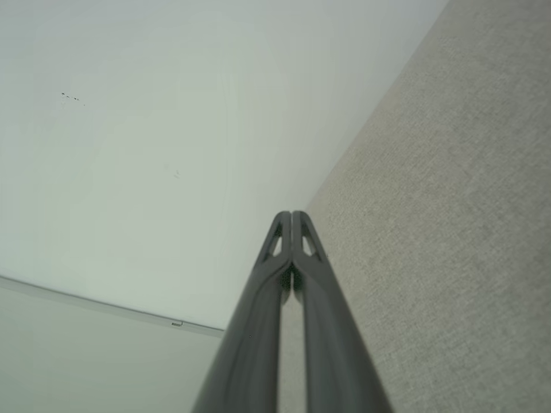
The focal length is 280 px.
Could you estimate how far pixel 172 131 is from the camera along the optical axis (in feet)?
2.041

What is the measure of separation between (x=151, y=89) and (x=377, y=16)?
1.477 feet

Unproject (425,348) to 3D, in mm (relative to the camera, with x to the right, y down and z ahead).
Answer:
(93, 88, 169)

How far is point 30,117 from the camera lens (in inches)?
24.36

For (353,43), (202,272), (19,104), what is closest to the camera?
(353,43)

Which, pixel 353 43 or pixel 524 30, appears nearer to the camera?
pixel 524 30

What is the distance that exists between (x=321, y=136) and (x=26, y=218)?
0.824 meters

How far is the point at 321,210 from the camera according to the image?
1.344ft

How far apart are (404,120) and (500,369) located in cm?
23.2

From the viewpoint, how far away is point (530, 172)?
0.146 meters

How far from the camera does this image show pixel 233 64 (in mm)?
538

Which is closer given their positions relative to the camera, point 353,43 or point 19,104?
point 353,43

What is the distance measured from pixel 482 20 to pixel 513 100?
110 mm

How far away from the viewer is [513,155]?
0.518ft

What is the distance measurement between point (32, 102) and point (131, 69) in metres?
0.244

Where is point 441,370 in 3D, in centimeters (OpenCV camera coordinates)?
(9.5, 9.4, 15.5)

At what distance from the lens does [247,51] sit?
0.524 metres

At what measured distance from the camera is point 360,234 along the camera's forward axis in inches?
10.99

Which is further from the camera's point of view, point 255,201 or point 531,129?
point 255,201

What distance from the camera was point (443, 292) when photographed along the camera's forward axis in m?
0.170

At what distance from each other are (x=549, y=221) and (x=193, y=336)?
1.201 meters

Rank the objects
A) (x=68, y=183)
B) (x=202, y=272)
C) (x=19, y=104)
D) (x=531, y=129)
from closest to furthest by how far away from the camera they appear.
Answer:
(x=531, y=129) → (x=19, y=104) → (x=68, y=183) → (x=202, y=272)

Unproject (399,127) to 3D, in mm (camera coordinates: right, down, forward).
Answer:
(130, -83, 288)
